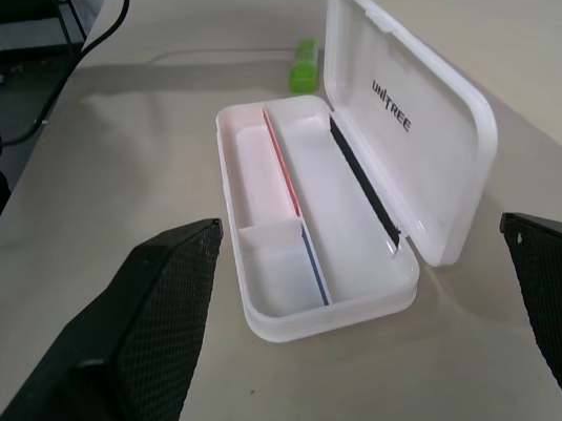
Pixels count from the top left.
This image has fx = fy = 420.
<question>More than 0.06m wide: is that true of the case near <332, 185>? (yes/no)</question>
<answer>Yes.</answer>
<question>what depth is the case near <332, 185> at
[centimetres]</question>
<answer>The depth of the case near <332, 185> is 27.1cm.</answer>
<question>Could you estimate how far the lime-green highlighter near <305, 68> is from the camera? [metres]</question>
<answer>The z-distance from the camera to the lime-green highlighter near <305, 68> is 0.369m.</answer>
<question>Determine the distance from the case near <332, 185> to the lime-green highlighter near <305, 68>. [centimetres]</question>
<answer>In the real scene, the case near <332, 185> and the lime-green highlighter near <305, 68> are separated by 14.6cm, point to point.</answer>
